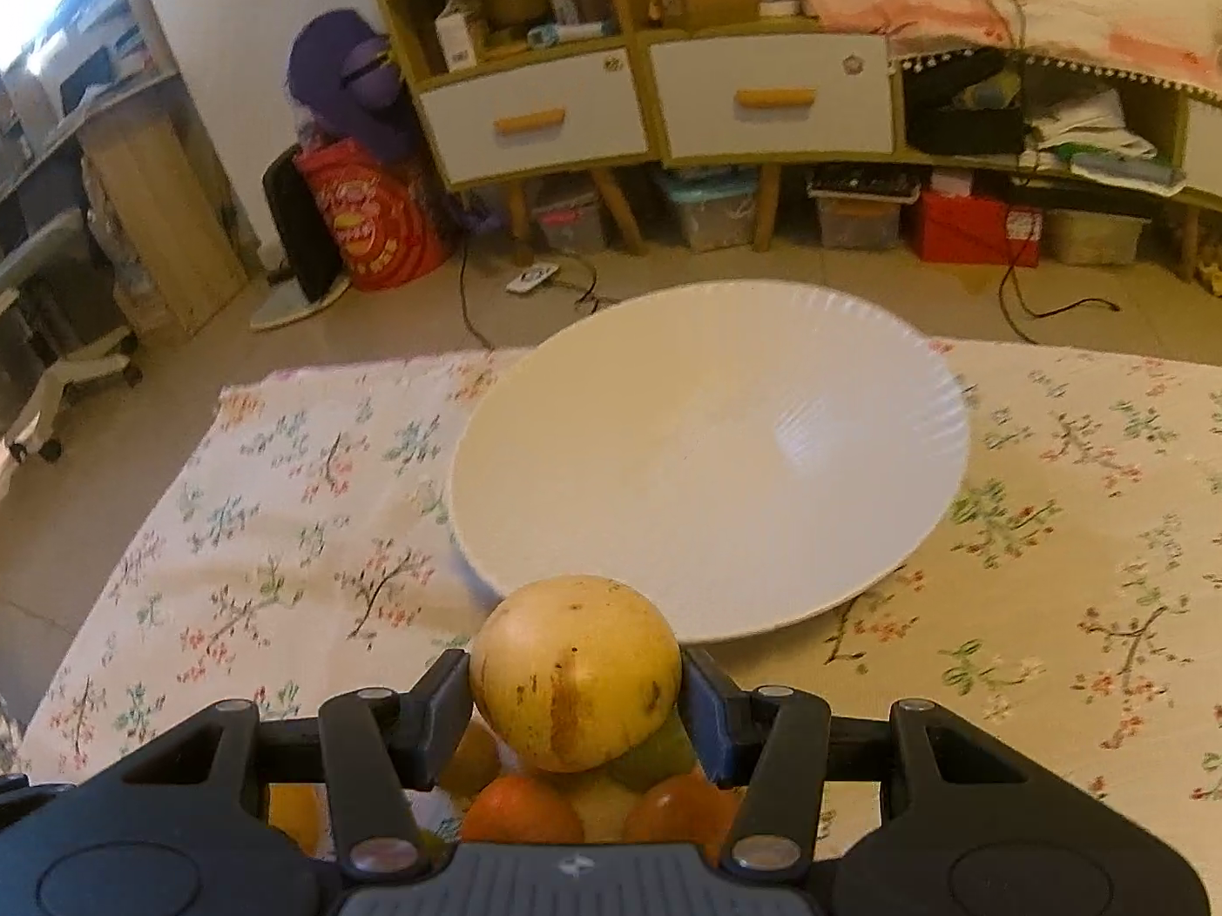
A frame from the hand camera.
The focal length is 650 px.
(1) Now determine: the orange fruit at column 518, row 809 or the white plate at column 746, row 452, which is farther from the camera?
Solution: the white plate
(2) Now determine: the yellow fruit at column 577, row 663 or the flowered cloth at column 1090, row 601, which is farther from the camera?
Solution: the flowered cloth
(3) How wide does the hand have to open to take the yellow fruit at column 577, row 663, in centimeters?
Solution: approx. 4.0 cm
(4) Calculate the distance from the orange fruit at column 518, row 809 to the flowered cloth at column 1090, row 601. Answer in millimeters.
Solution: approx. 221 mm
